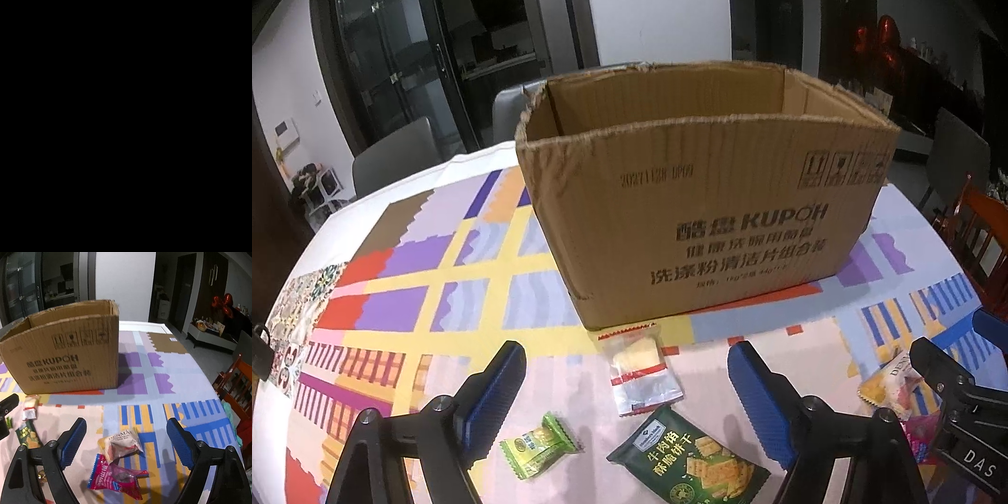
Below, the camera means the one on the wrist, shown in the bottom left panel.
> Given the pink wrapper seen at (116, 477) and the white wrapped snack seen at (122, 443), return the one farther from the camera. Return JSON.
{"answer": "white wrapped snack"}
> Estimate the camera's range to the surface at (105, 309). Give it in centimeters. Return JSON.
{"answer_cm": 25}
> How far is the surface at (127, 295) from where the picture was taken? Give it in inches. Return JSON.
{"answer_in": 42}
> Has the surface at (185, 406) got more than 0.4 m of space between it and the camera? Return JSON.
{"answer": false}
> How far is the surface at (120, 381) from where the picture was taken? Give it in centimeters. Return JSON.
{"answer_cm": 26}
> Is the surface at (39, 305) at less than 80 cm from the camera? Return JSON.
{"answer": false}
